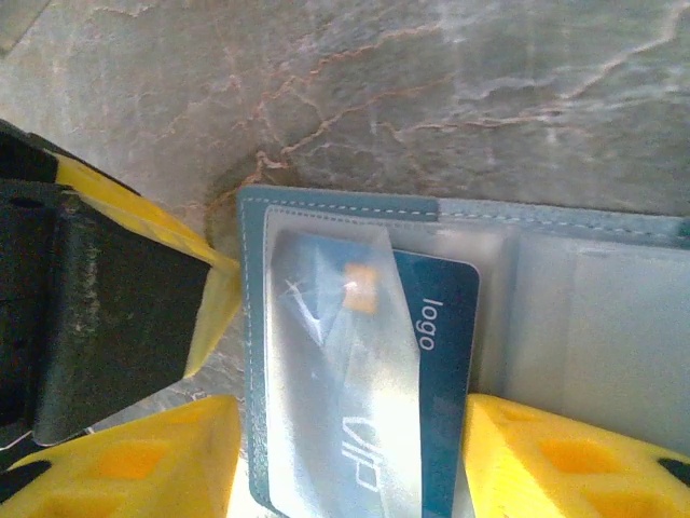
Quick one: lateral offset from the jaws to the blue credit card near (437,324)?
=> 1.9cm right
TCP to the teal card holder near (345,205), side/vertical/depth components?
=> 0.1cm left, 3.9cm up and 2.7cm forward
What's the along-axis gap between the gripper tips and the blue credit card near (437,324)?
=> 0.8cm
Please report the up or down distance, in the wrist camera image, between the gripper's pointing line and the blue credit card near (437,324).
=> 1.8cm up
